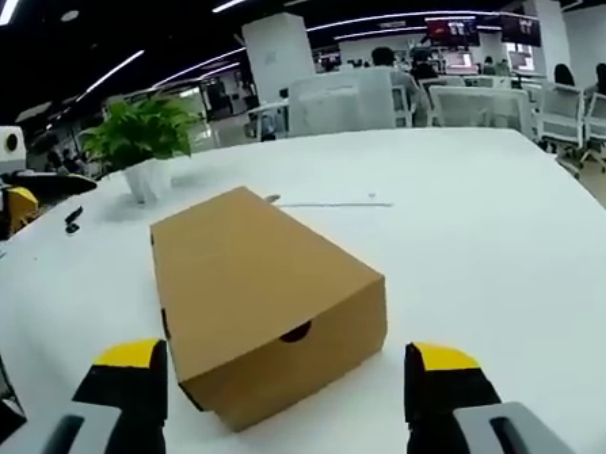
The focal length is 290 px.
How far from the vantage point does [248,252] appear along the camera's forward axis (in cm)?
25.6

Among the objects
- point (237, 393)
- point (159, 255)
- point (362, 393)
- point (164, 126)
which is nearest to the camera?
point (237, 393)

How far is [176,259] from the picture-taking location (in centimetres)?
26.8

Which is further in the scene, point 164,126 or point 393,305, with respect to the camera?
point 164,126

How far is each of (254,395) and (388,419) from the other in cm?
10.8

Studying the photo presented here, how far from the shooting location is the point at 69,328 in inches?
12.28

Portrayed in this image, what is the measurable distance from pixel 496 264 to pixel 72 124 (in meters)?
6.232

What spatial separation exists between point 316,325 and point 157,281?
15.6 cm

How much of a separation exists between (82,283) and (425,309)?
57.5 centimetres

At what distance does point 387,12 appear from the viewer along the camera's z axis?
4.341 m

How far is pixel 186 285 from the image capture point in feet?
0.739

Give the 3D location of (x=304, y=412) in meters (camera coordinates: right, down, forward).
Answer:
(0.005, 0.153, 0.199)

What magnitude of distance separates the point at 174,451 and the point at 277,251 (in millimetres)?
208

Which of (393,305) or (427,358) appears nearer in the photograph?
(427,358)

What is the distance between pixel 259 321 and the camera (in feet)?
0.578

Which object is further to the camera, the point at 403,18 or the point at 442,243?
the point at 403,18

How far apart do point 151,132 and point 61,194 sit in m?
0.499

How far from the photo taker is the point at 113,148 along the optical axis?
61.6 cm

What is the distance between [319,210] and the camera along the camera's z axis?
1.668 feet

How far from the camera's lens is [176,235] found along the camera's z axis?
1.042 ft

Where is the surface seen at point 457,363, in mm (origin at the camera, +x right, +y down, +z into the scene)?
(56, 48, 82)

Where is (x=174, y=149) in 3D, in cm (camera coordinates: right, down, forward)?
(-37.8, -22.9, 75.8)

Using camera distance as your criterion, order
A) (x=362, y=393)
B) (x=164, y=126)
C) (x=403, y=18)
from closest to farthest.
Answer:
(x=362, y=393) < (x=164, y=126) < (x=403, y=18)
